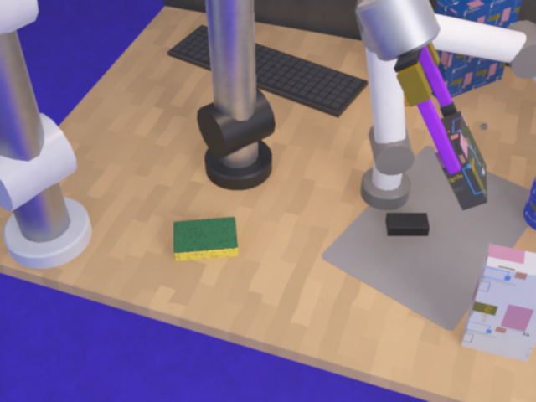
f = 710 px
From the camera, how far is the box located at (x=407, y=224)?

1.19 m

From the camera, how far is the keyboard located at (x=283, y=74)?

1.51 m

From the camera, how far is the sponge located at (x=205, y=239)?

1.17 m

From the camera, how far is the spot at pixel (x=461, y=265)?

1.16 m

